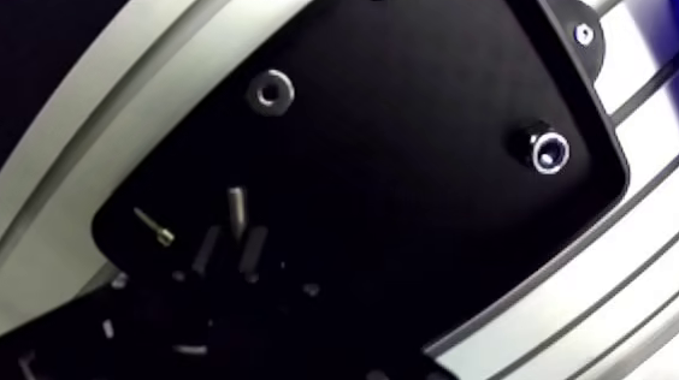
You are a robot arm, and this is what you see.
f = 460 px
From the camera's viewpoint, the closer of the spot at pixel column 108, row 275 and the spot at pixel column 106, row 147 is the spot at pixel column 106, row 147.
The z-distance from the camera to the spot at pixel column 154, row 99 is 17.1 cm.
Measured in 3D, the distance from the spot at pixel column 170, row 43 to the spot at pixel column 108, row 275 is 11.9 cm.
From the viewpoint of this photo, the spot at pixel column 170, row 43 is 16.7 cm away.
